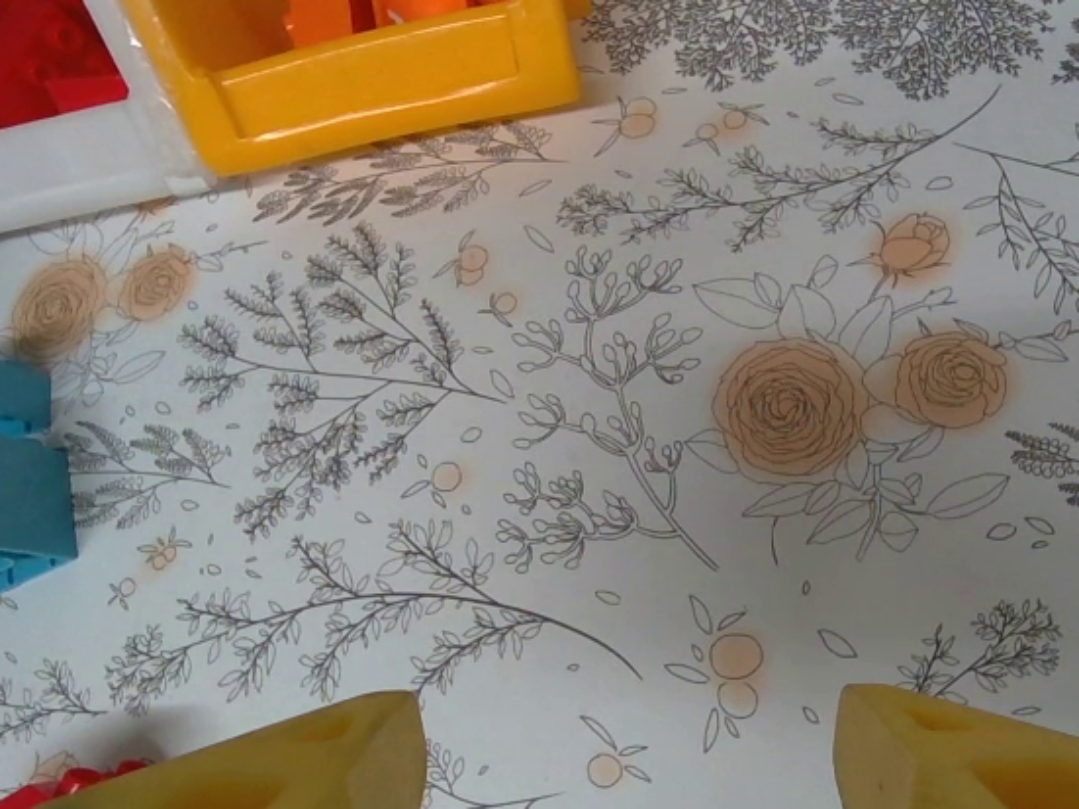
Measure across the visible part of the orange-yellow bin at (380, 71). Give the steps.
Physical span ≈ 12.2 cm
Edge pixels: (155, 69), (576, 69)
Span in pixels = 576 − 155 = 421 px
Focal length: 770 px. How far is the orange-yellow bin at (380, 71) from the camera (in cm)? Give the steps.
Depth = focal length × physical span / span in pixels = 770 × 12.2 / 421 = 22.3 cm
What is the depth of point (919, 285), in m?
0.204
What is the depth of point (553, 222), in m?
0.236
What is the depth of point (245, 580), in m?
0.224
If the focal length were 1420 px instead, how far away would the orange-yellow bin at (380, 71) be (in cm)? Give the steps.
Depth = focal length × physical span / span in pixels = 1420 × 12.2 / 421 = 41.1 cm
